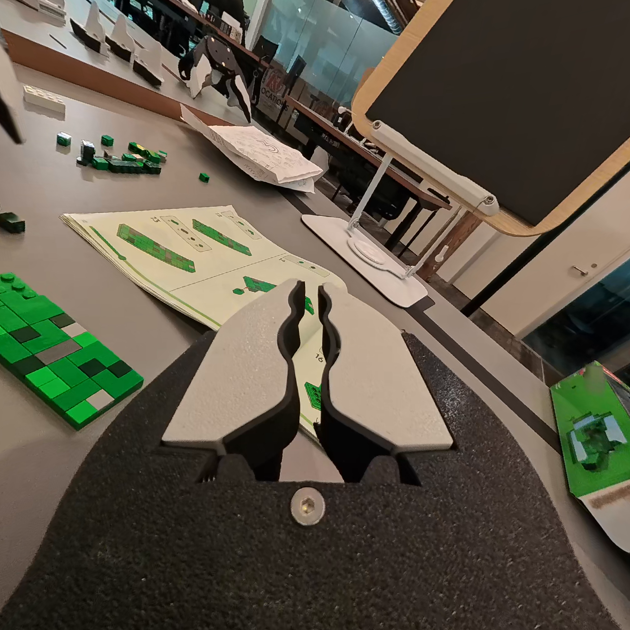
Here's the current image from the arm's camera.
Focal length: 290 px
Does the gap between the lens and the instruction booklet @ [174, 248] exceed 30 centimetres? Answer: Nope.
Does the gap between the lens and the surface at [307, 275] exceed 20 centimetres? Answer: Yep.
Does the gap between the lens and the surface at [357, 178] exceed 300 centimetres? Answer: Nope.
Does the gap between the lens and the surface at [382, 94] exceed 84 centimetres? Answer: Nope.
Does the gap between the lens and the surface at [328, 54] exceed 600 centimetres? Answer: Nope.
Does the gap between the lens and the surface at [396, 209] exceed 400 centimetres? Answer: Nope.
